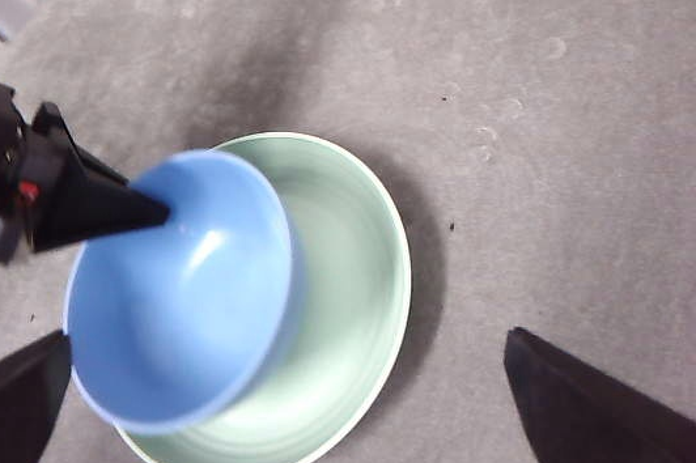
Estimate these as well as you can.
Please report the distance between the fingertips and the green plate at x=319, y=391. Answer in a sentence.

The distance separating the green plate at x=319, y=391 from the fingertips is 19.9 centimetres.

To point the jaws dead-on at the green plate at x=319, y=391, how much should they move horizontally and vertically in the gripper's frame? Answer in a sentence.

To center the green plate at x=319, y=391 on the tool axis, the gripper moves 1.6 centimetres to the right and 13.1 centimetres down.

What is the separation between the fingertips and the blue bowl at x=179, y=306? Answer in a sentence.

From the fingertips, the distance to the blue bowl at x=179, y=306 comes to 23.2 centimetres.

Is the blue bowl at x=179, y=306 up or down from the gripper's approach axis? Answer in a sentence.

In the gripper's frame, the vertical direction toward the blue bowl at x=179, y=306 is down.

